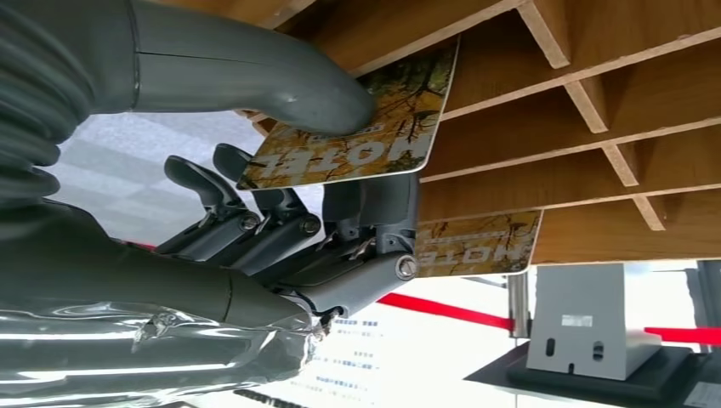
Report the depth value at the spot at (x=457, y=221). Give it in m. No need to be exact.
~0.17 metres
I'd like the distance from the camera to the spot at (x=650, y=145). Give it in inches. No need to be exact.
~5 inches
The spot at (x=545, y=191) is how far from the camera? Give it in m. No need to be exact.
~0.15 metres
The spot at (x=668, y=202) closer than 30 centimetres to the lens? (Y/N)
Y
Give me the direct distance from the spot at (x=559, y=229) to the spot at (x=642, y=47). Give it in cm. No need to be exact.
~9 centimetres
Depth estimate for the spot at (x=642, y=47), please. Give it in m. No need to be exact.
~0.09 metres
